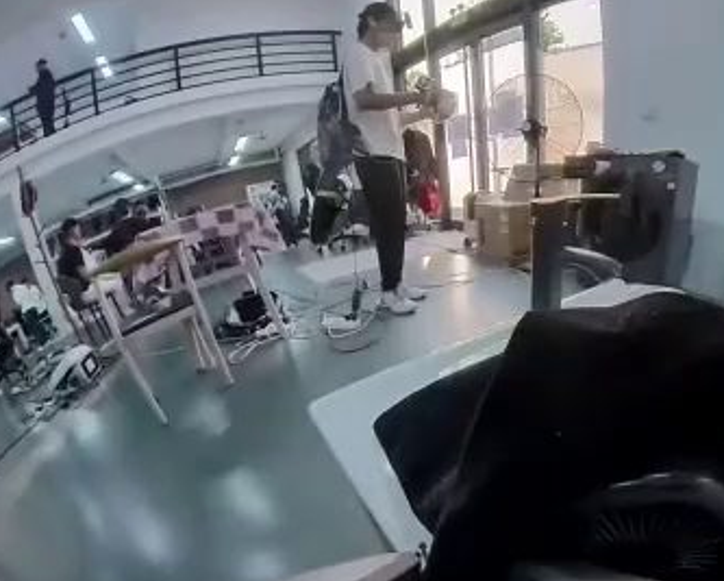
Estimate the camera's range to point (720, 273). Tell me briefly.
Maybe 1.40 m.

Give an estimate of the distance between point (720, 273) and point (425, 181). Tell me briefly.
~3.57 m

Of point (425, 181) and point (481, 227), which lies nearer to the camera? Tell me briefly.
Point (481, 227), it seems.

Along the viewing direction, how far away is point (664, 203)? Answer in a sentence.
The camera is 1.31 m from point (664, 203).

